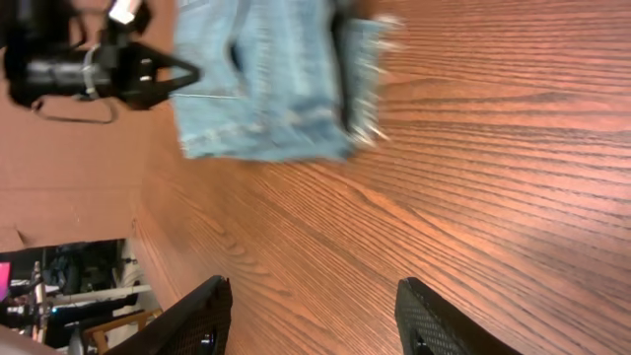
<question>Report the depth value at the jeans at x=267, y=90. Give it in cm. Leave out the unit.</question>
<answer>38.4</answer>
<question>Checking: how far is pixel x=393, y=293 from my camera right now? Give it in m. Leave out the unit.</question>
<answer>0.302</answer>
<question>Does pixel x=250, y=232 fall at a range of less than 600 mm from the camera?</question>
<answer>yep</answer>
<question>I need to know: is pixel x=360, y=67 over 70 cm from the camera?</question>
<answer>nope</answer>
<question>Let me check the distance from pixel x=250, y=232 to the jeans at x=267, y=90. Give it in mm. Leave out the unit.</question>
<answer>213</answer>
